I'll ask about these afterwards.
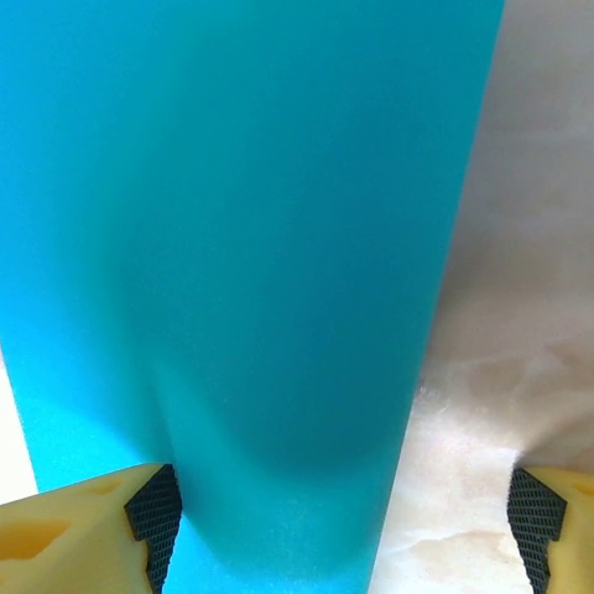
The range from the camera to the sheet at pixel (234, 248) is 7.9 centimetres.
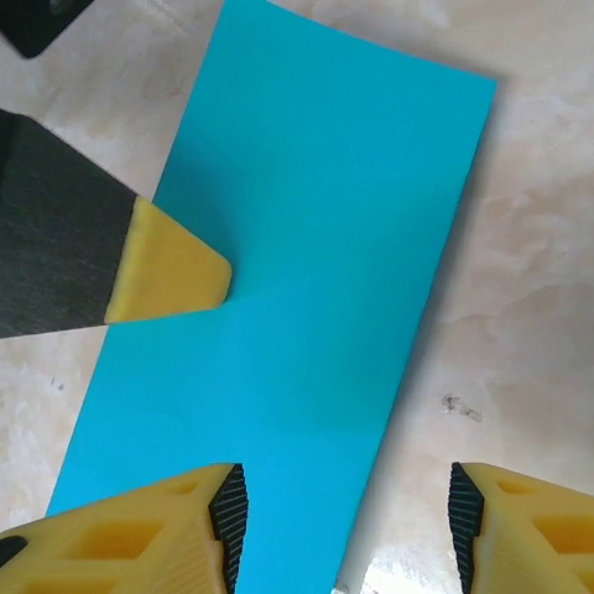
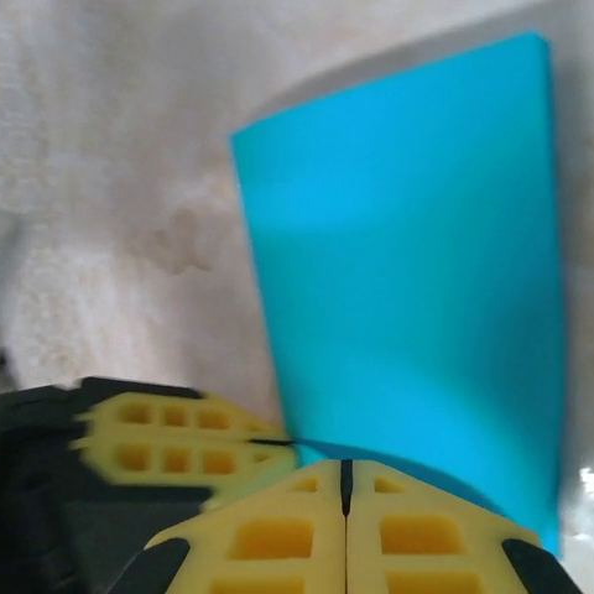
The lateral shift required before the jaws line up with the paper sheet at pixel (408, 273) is 1.4 centimetres to the right.
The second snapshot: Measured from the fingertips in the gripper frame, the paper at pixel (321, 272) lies 0.8 centimetres to the left, 1.1 centimetres up and 8.1 centimetres forward.
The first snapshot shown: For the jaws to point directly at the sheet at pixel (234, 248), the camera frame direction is up.
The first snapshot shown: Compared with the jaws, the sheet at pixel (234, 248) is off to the left.
